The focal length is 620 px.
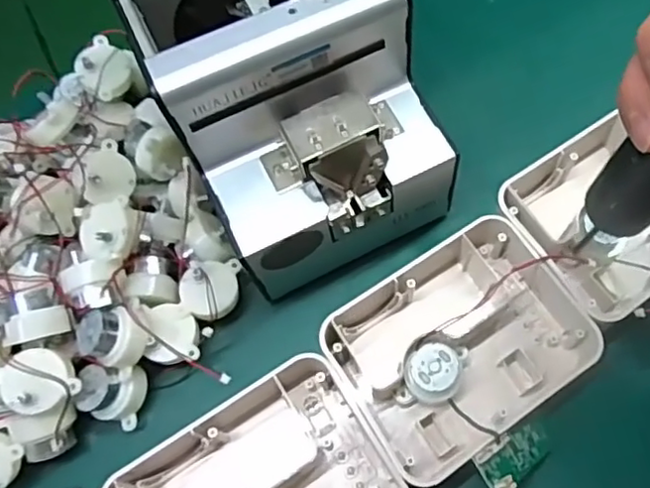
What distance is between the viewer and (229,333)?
0.378m

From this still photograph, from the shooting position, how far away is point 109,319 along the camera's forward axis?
13.66 inches

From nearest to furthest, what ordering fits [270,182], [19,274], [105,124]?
[270,182]
[19,274]
[105,124]

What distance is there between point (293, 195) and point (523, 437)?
175mm

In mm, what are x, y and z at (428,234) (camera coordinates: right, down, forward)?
(68, -7, 397)

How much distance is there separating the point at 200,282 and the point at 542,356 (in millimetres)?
200

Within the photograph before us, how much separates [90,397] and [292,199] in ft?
0.498

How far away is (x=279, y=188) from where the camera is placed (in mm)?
324

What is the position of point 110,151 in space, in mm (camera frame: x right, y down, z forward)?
(-123, -55, 374)

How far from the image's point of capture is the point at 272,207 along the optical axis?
322 mm

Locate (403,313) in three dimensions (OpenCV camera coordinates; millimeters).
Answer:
(47, 40, 366)

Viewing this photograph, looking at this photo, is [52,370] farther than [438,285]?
No

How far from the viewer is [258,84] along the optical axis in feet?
0.953

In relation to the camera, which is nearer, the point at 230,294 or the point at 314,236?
the point at 314,236

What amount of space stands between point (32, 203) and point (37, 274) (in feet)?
0.129

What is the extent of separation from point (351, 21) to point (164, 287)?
0.607ft

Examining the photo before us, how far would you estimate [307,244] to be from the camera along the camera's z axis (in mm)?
330

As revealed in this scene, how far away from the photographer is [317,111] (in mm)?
309

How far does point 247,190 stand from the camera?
327mm

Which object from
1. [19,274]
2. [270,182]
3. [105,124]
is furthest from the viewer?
[105,124]

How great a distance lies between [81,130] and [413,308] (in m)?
0.229

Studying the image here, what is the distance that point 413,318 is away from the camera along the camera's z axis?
0.366m

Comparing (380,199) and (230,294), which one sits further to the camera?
(230,294)
